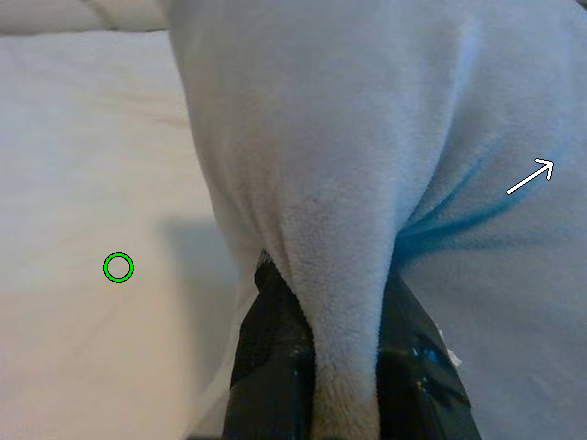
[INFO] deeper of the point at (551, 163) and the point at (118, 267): the point at (118, 267)
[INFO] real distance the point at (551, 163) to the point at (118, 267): 349 mm
